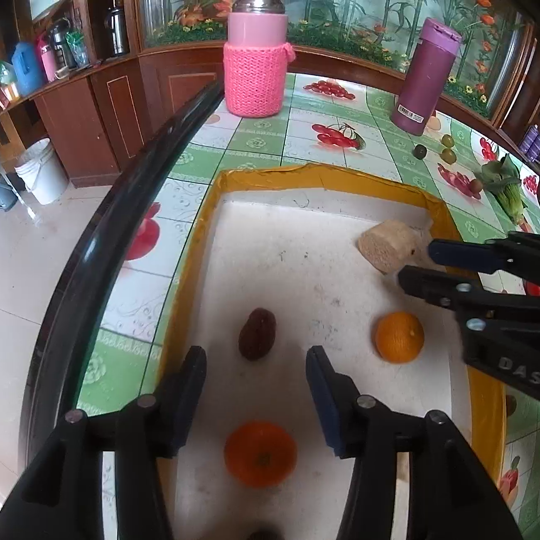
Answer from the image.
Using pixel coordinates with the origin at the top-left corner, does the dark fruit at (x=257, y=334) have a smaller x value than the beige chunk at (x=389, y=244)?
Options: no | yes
yes
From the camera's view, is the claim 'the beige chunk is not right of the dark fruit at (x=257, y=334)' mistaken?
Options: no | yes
yes
